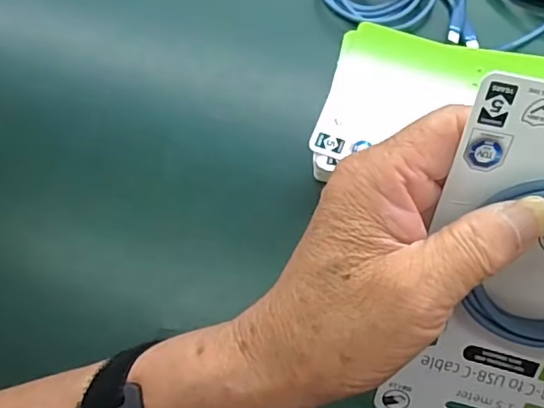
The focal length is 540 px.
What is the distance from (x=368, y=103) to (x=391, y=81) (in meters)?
0.024

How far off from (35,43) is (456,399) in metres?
0.391

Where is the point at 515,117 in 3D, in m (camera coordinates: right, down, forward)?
(0.090, -0.032, 0.191)

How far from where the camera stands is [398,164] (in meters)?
0.197

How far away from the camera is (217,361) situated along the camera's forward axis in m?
0.217

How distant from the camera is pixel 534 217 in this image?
0.190 m

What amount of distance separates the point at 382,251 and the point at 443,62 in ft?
0.634

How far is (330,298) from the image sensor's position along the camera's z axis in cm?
19.4

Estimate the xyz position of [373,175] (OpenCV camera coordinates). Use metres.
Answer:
(0.039, -0.011, 0.199)

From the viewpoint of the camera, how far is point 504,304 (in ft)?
0.762

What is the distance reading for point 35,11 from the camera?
43.6 cm

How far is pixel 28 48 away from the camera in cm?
43.1

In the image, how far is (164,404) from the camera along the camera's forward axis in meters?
0.221

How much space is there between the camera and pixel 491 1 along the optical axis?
40.1 centimetres

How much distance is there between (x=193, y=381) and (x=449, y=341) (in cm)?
11.9

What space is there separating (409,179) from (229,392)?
10.6 cm

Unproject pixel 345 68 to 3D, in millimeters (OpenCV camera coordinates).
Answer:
(49, -89, 344)
